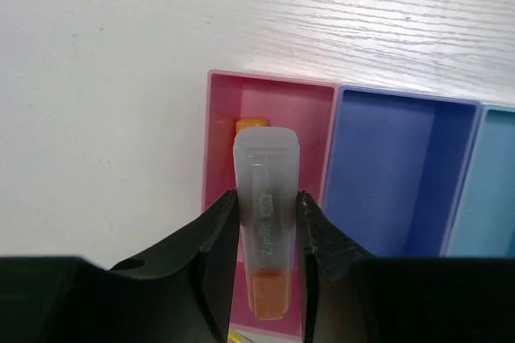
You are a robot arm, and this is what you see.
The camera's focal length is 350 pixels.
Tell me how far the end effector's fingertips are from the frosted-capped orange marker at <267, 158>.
Approx. 29 millimetres
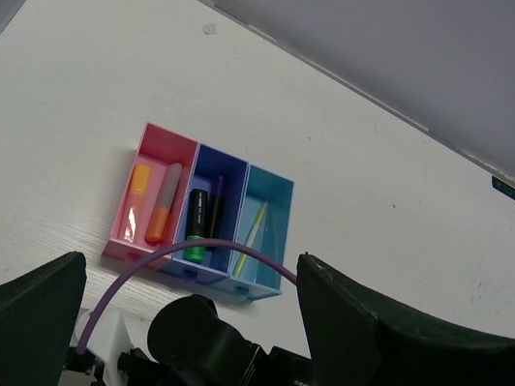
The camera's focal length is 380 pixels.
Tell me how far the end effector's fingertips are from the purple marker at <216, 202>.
Approx. 395 millimetres
